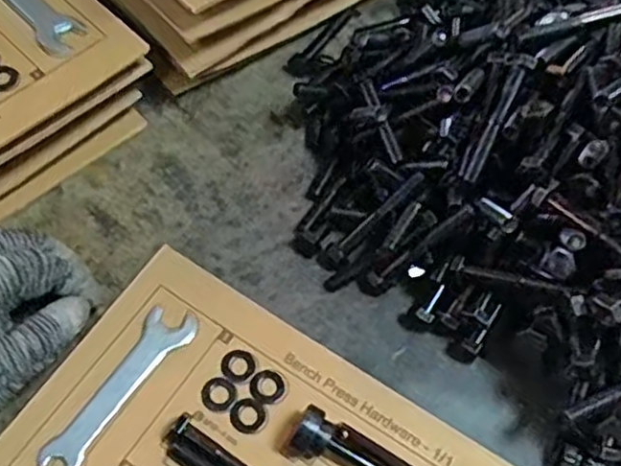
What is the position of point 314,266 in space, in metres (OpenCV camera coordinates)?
(0.002, 0.021, 0.436)

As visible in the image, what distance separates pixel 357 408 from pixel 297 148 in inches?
7.26

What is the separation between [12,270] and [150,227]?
0.364 feet

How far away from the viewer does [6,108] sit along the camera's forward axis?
0.402 meters

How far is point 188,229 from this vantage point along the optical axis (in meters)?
0.440

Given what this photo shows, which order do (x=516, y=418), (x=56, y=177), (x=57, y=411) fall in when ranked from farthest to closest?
(x=56, y=177) → (x=516, y=418) → (x=57, y=411)

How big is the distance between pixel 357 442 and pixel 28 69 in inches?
11.44

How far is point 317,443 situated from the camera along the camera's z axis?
358mm

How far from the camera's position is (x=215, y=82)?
0.504 meters

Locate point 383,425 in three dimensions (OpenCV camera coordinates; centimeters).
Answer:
(3.9, 10.5, 38.5)

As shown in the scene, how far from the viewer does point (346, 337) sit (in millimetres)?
415

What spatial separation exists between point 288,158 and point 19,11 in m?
0.195

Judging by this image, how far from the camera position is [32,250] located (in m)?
0.360

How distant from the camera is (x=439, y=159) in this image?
42.0 centimetres

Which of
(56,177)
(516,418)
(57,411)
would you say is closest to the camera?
(57,411)

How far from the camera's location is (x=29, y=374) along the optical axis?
13.45 inches

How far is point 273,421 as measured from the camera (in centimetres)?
37.7

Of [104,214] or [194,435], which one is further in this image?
[104,214]

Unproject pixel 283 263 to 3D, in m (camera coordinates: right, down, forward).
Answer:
(-0.018, 0.019, 0.437)

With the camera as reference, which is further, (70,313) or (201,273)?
(201,273)

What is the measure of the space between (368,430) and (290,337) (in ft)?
0.222

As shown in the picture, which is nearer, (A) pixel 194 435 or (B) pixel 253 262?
(A) pixel 194 435

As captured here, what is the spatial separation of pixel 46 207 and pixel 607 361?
33.7 centimetres
